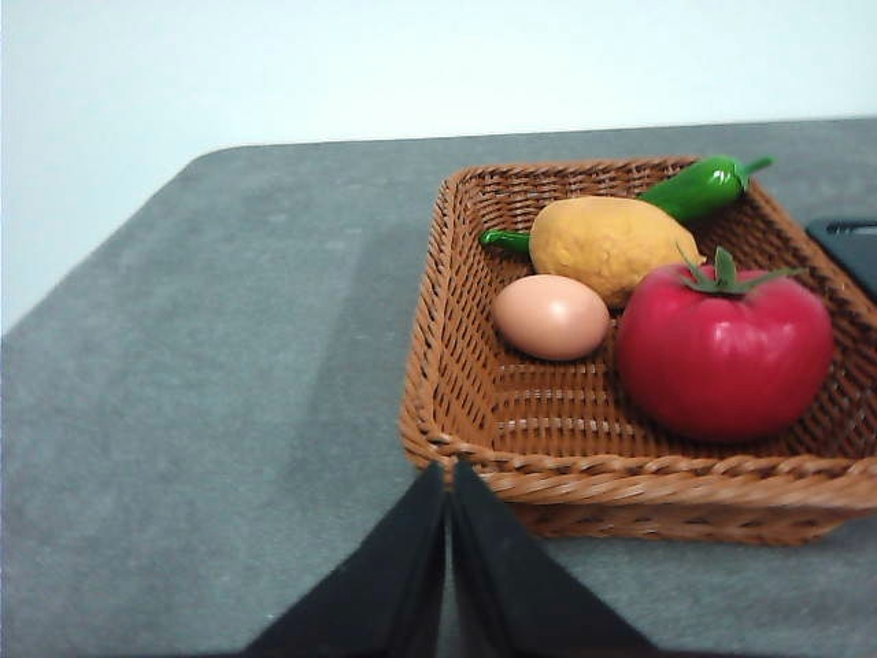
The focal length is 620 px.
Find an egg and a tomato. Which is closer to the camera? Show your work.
Egg: pixel (550, 314), depth: about 30.7 cm
Tomato: pixel (724, 350), depth: about 23.5 cm
Comparison: 23.5 < 30.7
Closer: tomato
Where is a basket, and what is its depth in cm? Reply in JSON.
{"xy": [466, 413], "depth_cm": 26.8}
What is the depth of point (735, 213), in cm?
37.7
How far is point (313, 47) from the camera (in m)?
0.658
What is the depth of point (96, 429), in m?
0.315
